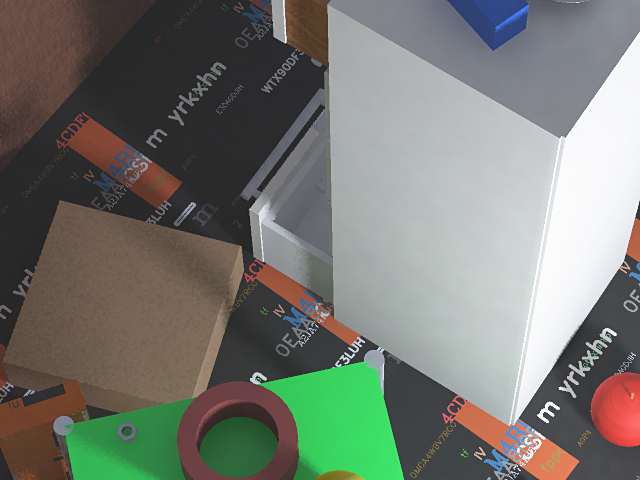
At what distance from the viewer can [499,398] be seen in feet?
7.981

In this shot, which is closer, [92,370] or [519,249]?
[519,249]

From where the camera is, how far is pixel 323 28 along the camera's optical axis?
199.1 centimetres

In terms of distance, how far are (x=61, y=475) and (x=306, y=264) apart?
1.094 feet

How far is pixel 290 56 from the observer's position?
104.90 inches

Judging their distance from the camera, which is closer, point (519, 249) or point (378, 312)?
point (519, 249)

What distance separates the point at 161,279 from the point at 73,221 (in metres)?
0.116

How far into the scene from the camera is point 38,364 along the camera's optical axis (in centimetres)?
244.6

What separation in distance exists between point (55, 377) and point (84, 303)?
84 millimetres

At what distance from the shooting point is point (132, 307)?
247.0 cm

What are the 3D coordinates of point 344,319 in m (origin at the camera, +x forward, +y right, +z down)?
(2.518, 0.026, 0.084)

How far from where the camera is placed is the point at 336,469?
2.219 m

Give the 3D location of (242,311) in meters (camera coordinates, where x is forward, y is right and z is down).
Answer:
(2.540, -0.083, 0.076)

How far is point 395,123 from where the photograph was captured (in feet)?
6.665

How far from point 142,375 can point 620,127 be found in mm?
622

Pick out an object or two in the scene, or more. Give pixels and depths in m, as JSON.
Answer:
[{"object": "nut", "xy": [125, 427], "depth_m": 2.233}]

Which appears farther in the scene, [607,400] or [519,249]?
[607,400]

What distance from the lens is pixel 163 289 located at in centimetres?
247.8
